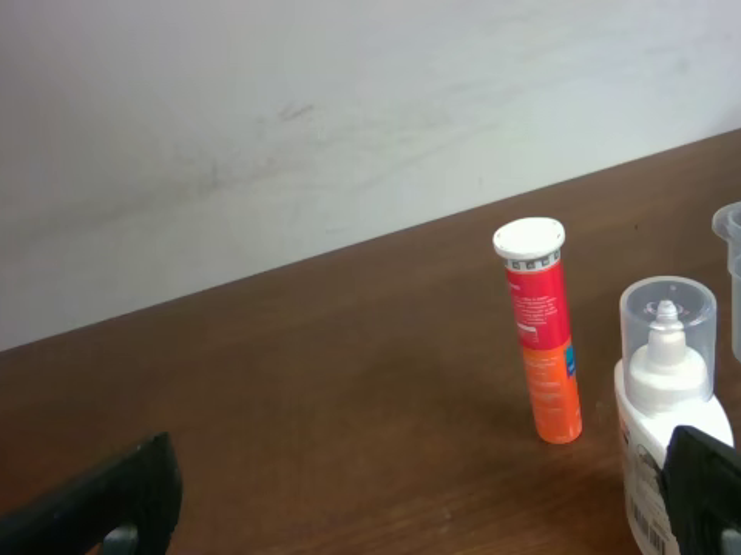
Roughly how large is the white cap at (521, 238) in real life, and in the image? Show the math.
Actual size ~ 3.4 cm
Endpoints: (493, 238), (564, 238)
Size in pixels = 564 - 493 = 71 px
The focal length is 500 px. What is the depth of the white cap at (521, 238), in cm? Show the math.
Depth = focal length * actual size / size in pixels = 500 * 3.4 / 71 = 23.9 cm
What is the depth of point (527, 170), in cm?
62.7
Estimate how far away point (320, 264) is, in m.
0.610
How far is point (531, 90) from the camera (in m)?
0.584
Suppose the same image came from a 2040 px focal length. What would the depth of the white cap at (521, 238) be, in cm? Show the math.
Depth = focal length * actual size / size in pixels = 2040 * 3.4 / 71 = 97.7 cm
